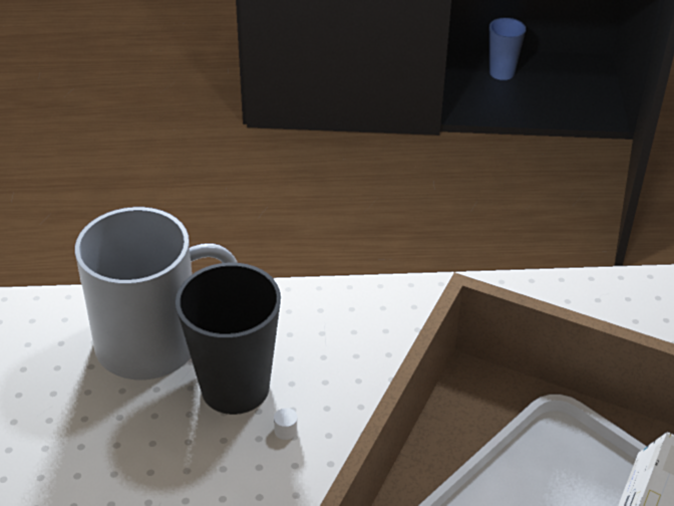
**How far into the scene is the cup at column 230, row 310, counting from the camera? Use a full sentence.**
The distance from the camera to the cup at column 230, row 310 is 88.2 cm.

**How far is the cup at column 230, row 310 away from the cap at column 285, row 424? Use a full sentence.**
Going straight from the cup at column 230, row 310 to the cap at column 285, row 424 covers 9.6 cm.

**Range to the cap at column 285, row 424? Use a full sentence.**
The cap at column 285, row 424 sits 85.3 cm from the camera.

